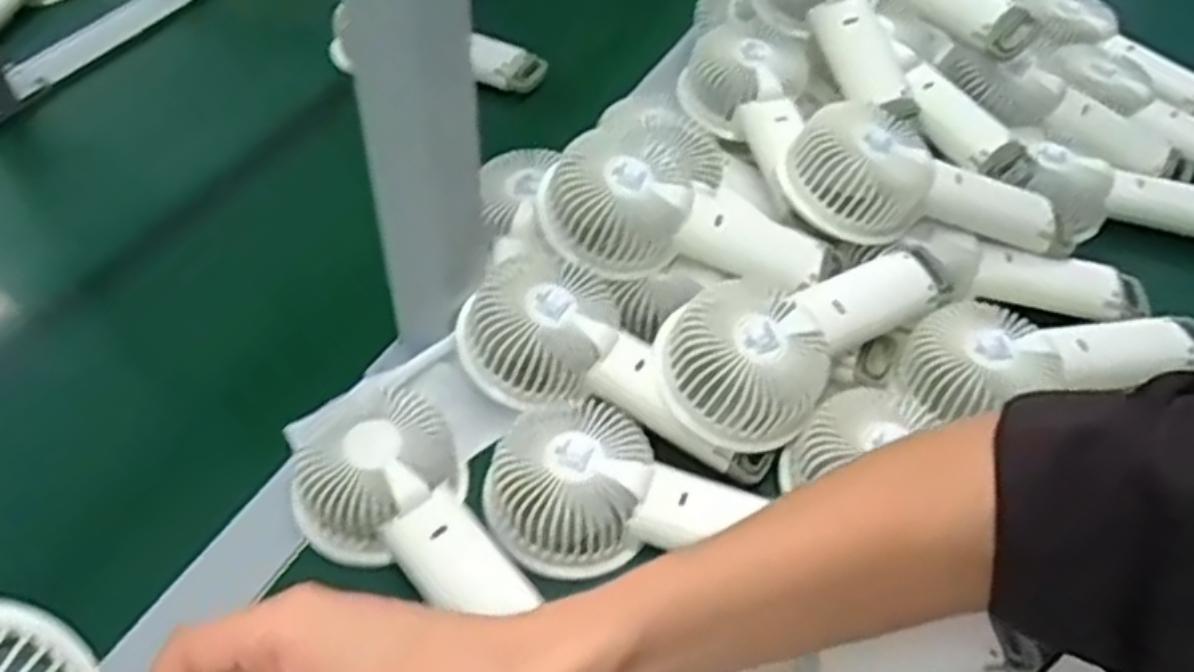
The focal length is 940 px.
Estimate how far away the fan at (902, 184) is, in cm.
56.5
